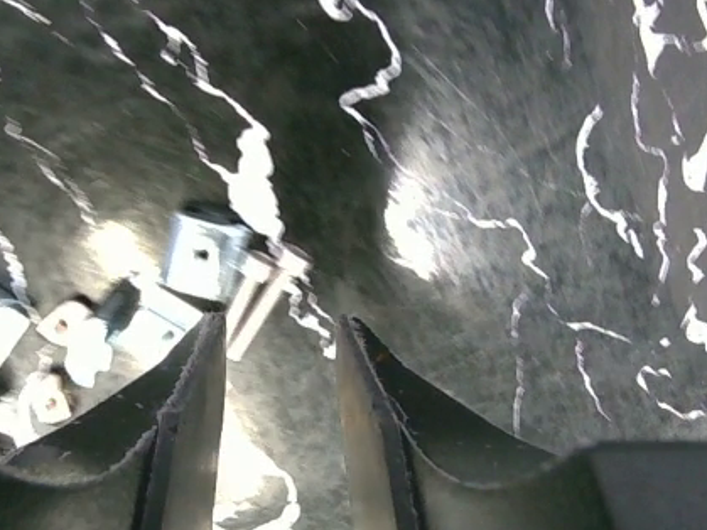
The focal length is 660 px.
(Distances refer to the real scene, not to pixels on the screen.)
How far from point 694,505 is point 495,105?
0.141 metres

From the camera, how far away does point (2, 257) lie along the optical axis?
0.167 meters

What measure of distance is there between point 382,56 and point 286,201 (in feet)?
0.140

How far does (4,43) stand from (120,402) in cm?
10.7

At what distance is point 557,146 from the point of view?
16.9 cm

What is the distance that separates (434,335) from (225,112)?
0.081 metres

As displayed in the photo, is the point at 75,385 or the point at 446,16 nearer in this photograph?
the point at 446,16

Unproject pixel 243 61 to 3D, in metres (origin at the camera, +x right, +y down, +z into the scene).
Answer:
(-0.027, -0.049, 0.157)

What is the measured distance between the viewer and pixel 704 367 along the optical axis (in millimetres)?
190

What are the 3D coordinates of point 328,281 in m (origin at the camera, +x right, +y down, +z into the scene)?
(-0.007, 0.004, 0.175)

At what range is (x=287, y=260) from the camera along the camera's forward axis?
0.173m

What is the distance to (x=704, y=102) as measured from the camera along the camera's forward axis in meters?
0.168

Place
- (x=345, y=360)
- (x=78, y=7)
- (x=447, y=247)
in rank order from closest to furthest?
(x=345, y=360), (x=78, y=7), (x=447, y=247)

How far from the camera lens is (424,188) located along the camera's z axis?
0.556 ft

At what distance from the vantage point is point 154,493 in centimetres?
7.0

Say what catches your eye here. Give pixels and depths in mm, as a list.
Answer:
- square nut [205,255]: 168 mm

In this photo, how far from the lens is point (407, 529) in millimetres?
65

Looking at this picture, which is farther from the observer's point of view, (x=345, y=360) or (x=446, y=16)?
(x=446, y=16)
